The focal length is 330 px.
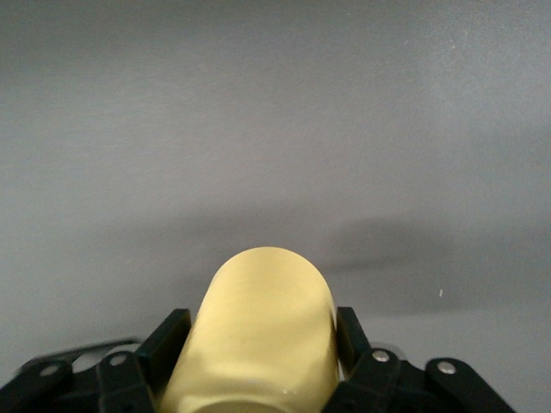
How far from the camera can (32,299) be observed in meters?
0.315

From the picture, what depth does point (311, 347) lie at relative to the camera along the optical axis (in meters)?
0.115

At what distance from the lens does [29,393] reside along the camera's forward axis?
0.095m

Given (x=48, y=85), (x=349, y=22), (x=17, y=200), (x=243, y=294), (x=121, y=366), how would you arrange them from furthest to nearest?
(x=17, y=200) > (x=48, y=85) > (x=349, y=22) > (x=243, y=294) > (x=121, y=366)

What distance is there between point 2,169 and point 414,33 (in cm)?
34.8

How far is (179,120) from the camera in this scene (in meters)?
0.255

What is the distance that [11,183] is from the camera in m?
0.289

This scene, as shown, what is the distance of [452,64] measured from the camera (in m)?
0.220

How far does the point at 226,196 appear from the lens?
264 mm

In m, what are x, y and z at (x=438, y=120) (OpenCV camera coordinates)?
(0.112, -0.060, 0.230)

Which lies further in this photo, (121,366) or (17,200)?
(17,200)

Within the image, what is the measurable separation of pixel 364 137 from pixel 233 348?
0.180 m

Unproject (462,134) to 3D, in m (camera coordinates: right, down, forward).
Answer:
(0.128, -0.051, 0.229)

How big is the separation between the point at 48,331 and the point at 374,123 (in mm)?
354

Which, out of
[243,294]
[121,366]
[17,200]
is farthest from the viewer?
[17,200]

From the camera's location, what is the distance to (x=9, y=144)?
28.1cm

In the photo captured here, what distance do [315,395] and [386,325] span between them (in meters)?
0.188

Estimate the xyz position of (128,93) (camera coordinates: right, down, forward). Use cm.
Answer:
(-11.5, -8.9, 25.6)

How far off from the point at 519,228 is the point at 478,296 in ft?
0.194

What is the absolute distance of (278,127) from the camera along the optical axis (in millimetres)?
246

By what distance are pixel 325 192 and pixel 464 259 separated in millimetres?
116

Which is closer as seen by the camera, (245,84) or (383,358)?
(383,358)

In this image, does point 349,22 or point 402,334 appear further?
point 402,334
